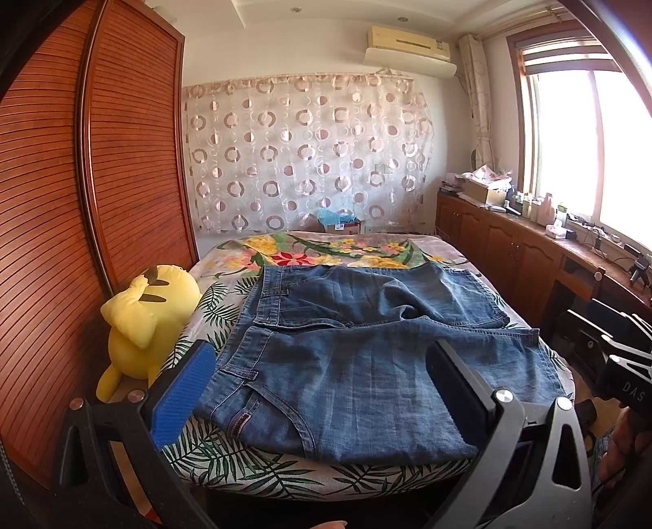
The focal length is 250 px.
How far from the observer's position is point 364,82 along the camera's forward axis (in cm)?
171.8

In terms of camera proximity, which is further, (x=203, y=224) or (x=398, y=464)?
(x=203, y=224)

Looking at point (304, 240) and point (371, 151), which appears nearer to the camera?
point (304, 240)

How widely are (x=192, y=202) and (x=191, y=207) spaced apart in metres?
0.050

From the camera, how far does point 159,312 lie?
57.5 cm

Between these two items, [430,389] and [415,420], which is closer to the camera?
[415,420]

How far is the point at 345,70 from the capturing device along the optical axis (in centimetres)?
167.0

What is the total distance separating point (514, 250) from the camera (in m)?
1.269

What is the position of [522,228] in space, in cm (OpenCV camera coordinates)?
(126.4, -28.5, 117.2)

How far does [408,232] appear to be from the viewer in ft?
7.551

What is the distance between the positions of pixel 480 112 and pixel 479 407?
97.10 inches

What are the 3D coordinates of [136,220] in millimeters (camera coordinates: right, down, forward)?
(-722, -211, 779)

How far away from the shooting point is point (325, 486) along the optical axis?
0.185 metres

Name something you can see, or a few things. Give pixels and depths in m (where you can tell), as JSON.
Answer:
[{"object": "yellow plush toy", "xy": [151, 318], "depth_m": 0.527}, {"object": "bed", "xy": [261, 472], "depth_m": 0.198}, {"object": "slatted wooden wardrobe", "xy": [82, 204]}, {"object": "box", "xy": [340, 222], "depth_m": 2.122}]

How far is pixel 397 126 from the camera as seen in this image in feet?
6.229

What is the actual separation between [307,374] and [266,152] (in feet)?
6.785

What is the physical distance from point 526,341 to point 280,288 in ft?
1.623

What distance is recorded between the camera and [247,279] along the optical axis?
0.592 metres
